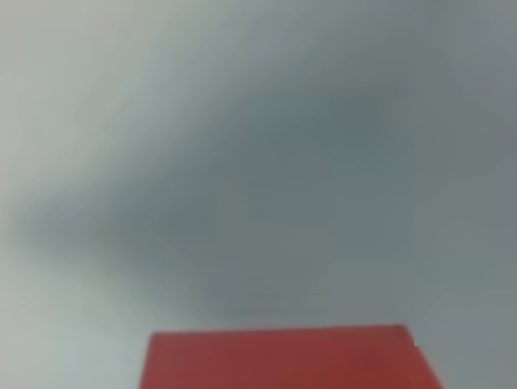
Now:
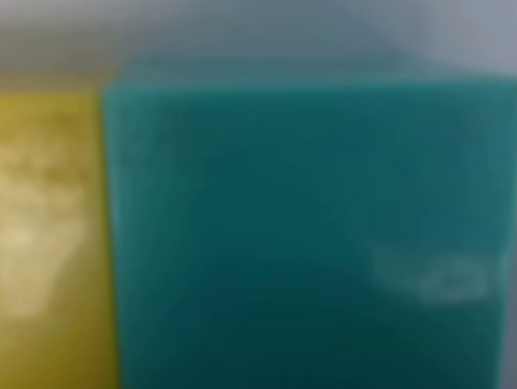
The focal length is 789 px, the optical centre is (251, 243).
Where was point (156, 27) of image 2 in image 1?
out of view
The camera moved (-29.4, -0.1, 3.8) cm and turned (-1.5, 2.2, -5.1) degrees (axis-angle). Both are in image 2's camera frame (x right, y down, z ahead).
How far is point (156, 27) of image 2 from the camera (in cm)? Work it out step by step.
In image 1: out of view, so can't triangulate
Depth by eye ≈ 10.8 cm
